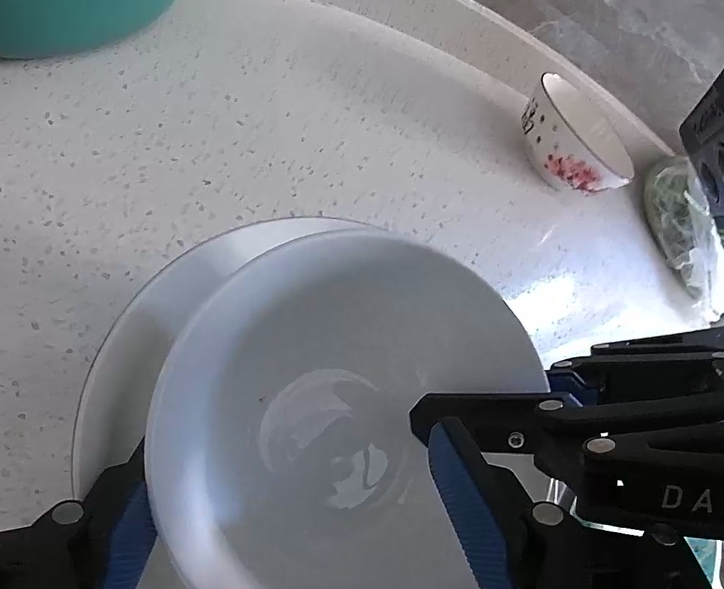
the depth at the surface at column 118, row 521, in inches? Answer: approximately 2.7 in
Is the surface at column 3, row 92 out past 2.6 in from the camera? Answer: yep
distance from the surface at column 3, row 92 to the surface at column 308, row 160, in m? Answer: approximately 0.185 m
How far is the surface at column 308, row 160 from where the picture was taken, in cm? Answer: approximately 23.7 cm
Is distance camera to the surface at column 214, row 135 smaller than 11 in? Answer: yep
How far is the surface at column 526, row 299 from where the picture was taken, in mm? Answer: approximately 270 mm
